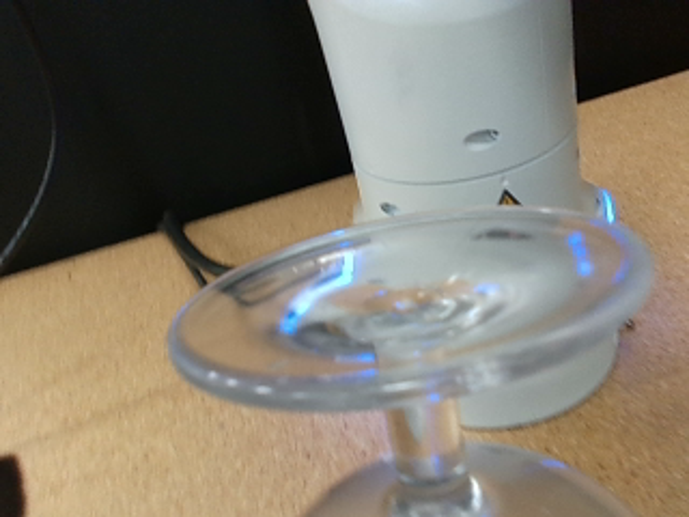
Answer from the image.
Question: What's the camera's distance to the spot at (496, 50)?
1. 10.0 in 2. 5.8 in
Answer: 1

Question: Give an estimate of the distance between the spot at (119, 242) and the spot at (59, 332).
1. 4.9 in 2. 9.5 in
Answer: 1

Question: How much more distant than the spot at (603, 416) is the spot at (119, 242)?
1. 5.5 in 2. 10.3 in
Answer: 2

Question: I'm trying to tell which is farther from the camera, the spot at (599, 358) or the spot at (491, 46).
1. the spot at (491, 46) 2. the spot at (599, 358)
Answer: 2

